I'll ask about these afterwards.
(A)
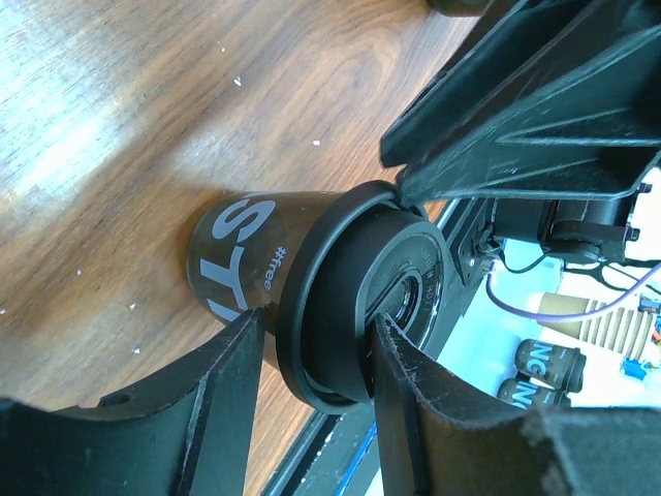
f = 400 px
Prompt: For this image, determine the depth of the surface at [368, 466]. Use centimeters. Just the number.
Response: 38.4

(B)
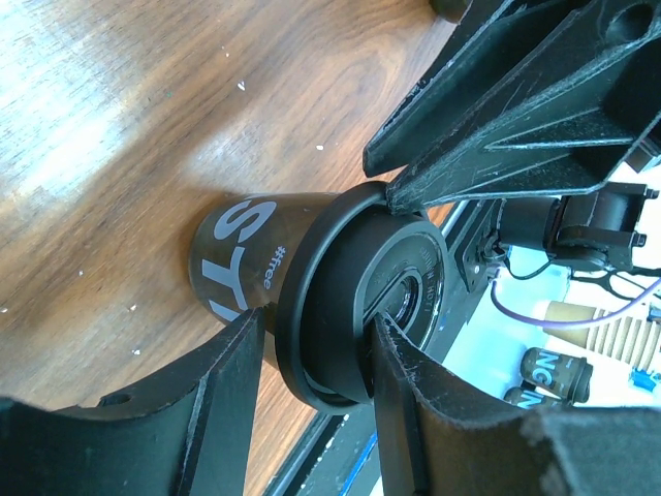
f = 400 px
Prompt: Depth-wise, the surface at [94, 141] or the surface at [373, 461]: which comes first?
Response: surface at [94, 141]

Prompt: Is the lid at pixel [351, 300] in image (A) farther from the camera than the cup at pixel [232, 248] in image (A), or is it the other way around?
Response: cup

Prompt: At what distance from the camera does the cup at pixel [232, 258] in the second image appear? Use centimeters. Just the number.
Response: 15.4

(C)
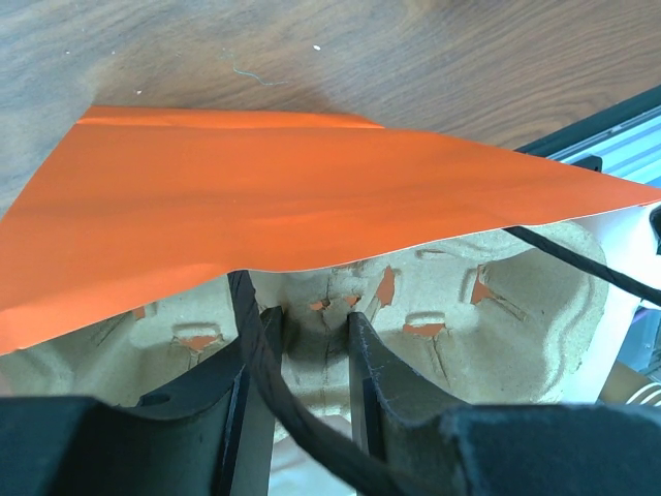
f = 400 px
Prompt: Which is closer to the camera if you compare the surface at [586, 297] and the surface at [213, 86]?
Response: surface at [586, 297]

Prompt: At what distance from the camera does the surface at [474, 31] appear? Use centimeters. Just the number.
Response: 36.1

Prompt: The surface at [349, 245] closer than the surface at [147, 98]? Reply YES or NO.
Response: YES

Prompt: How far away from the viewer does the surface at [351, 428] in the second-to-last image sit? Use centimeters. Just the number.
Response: 34.4

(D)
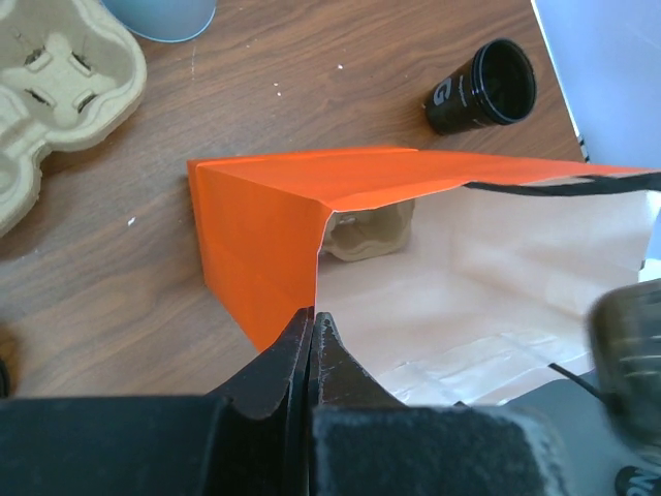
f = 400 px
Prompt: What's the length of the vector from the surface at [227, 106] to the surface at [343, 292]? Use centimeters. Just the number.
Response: 21.4

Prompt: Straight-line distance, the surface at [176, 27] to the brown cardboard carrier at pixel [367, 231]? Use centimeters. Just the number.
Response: 25.2

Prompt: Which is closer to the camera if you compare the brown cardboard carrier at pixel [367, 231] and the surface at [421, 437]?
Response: surface at [421, 437]

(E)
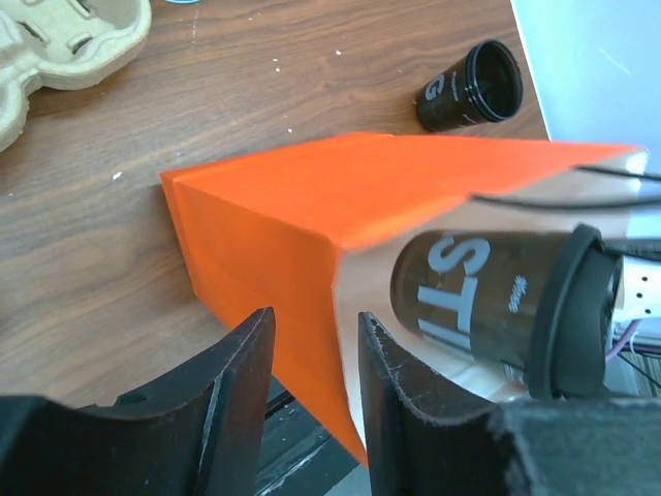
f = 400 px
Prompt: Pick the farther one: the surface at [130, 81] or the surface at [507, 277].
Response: surface at [130, 81]

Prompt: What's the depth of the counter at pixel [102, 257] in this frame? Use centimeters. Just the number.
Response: 33.1

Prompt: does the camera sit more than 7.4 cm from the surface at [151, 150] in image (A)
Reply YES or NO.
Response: YES

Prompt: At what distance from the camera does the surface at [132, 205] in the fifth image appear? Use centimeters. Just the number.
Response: 34.4

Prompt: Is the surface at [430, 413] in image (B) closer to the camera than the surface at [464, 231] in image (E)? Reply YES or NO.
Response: YES

